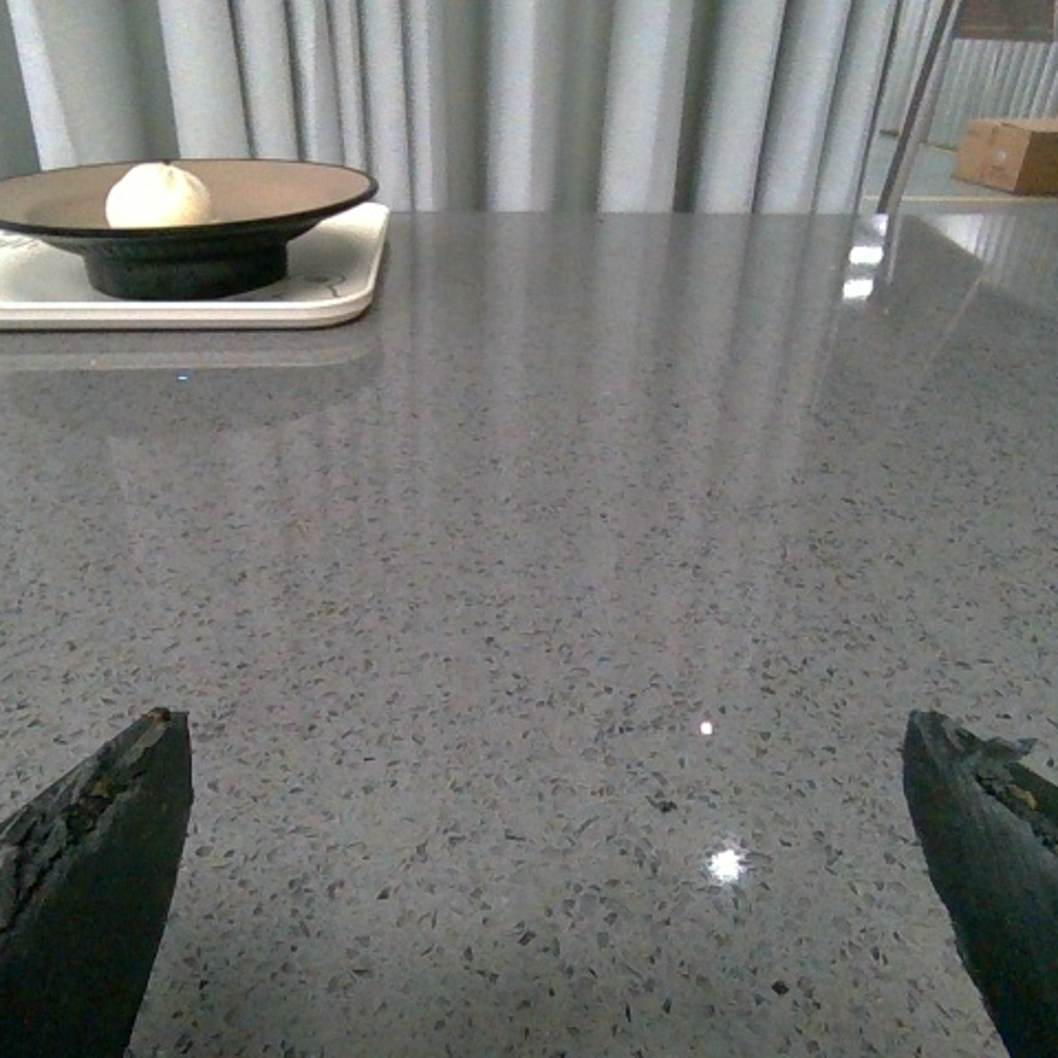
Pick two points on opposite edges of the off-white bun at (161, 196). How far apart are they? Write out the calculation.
Actual span ≈ 5.1 cm
Opposite edges: (109, 196), (208, 196)
Apparent span = 208 - 109 = 99 px
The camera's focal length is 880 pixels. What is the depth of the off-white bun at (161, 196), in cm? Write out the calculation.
Distance = focal length * actual span / apparent span = 880 * 5.1 / 99 = 45.3 cm
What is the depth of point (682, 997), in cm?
14.4
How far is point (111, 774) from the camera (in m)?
0.09
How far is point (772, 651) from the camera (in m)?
0.22
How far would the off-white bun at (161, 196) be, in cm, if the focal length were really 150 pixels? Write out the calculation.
Distance = focal length * actual span / apparent span = 150 * 5.1 / 99 = 7.7 cm
